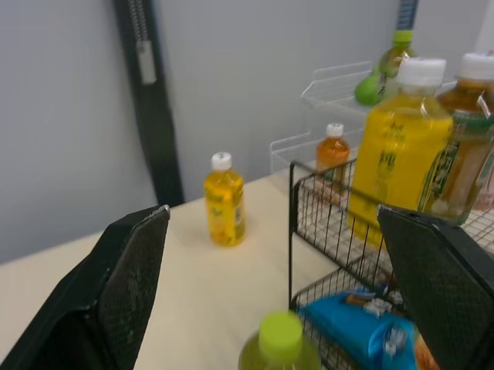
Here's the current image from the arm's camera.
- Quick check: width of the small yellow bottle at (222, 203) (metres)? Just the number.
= 0.060
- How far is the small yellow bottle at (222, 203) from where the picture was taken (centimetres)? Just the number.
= 47.3
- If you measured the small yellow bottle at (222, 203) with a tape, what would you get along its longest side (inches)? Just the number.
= 6.3
